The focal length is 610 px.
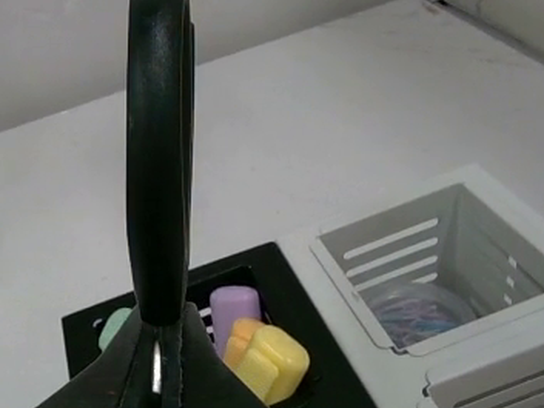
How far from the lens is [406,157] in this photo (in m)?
0.543

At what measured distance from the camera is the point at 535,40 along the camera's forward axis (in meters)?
0.680

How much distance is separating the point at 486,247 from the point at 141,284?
0.737ft

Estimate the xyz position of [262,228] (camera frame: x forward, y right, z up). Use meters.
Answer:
(0.497, -0.009, -0.020)

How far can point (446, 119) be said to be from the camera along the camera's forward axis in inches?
22.71

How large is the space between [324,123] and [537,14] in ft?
0.835

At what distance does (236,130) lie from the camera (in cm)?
62.2

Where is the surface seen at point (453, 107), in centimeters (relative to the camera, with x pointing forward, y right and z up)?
(59.1, 16.4, 8.8)

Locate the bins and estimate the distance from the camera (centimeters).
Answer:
[444,268], 33.1 centimeters

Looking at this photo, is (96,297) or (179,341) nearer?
(179,341)

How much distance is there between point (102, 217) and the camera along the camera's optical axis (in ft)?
1.780

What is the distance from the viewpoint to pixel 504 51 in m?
0.656

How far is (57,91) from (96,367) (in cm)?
71.5

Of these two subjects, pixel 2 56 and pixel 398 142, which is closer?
pixel 398 142

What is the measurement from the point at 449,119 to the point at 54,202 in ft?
1.231

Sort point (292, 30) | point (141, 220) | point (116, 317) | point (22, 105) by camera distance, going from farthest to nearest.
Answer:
point (292, 30), point (22, 105), point (116, 317), point (141, 220)

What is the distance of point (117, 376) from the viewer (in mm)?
93

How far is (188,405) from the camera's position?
0.082 m
